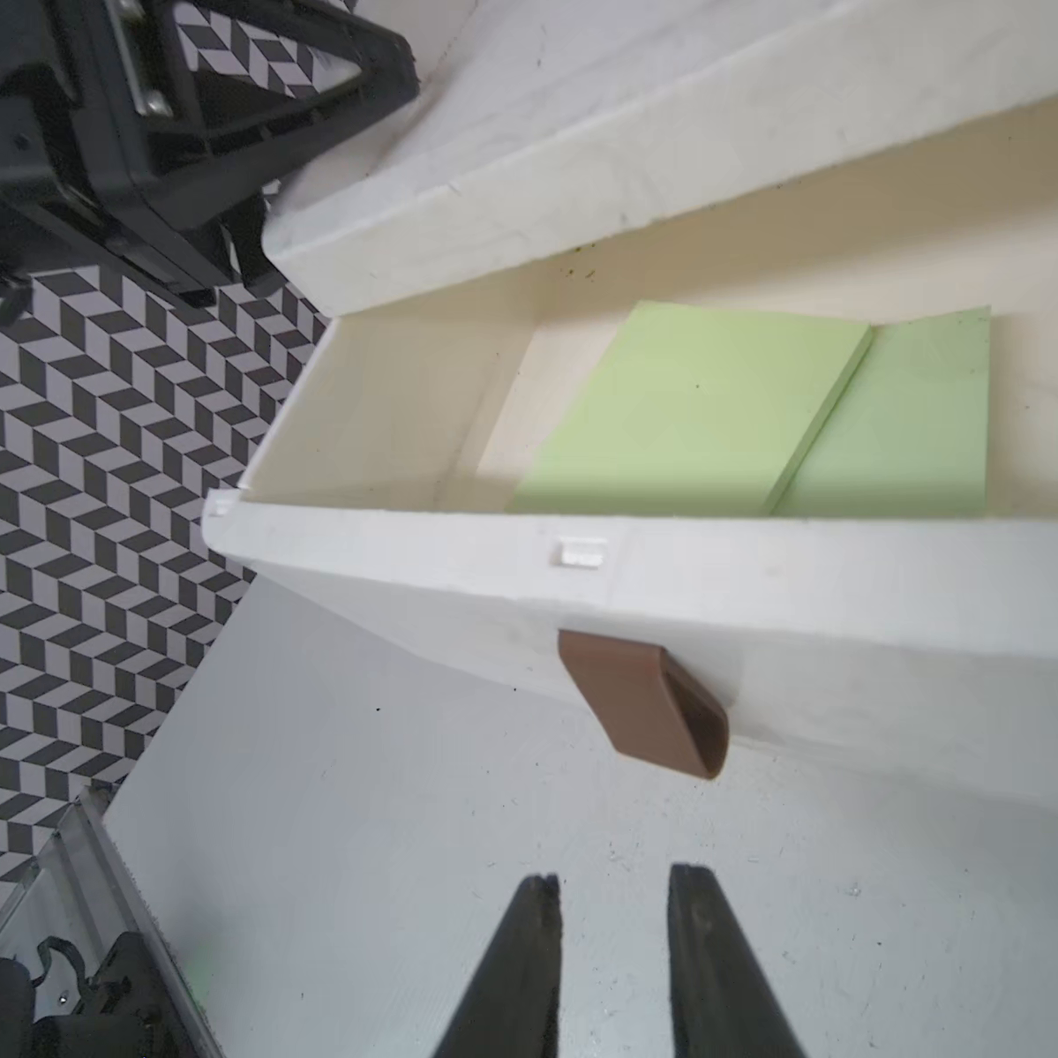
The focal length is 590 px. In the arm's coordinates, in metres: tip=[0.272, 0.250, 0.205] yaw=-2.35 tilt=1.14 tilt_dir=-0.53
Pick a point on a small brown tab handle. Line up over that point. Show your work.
Small brown tab handle: at (658, 711)
Going straight down, the gripper lands at: (800, 956)
Error right in the image ~ 0.015 m, ignoring height (the point only appears left of the landing spot because of the viewpoint)
Error up in the image ~ 0.025 m
Image right, in the arm's axes = (cos(yaw), sin(yaw)) = (cos(-2.35), sin(-2.35)) = (-0.703, -0.711)
Image up, in the arm's axes = (-sin(yaw), cos(yaw)) = (0.711, -0.703)
Move = error right * image right + error up * image up = 0.015 * (-0.703, -0.711) + 0.025 * (0.711, -0.703) = (0.007, -0.028) m
New position = tip + move = (0.272, 0.250) + (0.007, -0.028) = (0.279, 0.222) m
Length of the move = sqrt(0.007**2 + (-0.028)**2) = 0.029 m
Lined up before the move (within 0.02 m)? 0.029 >= 0.02, so no
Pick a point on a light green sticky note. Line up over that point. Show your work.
Light green sticky note: at (894, 461)
Going straight down, the gripper lands at: (800, 956)
Error right in the image ~ 0.065 m
Error up in the image ~ 0.078 m
Image right, in the arm's axes = (cos(yaw), sin(yaw)) = (cos(-2.35), sin(-2.35)) = (-0.703, -0.711)
Image up, in the arm's axes = (-sin(yaw), cos(yaw)) = (0.711, -0.703)
Move = error right * image right + error up * image up = 0.065 * (-0.703, -0.711) + 0.078 * (0.711, -0.703) = (0.010, -0.101) m
New position = tip + move = (0.272, 0.250) + (0.010, -0.101) = (0.282, 0.149) m
Length of the move = sqrt(0.010**2 + (-0.101)**2) = 0.101 m
Lined up before the move (within 0.02 m)? 0.101 >= 0.02, so no
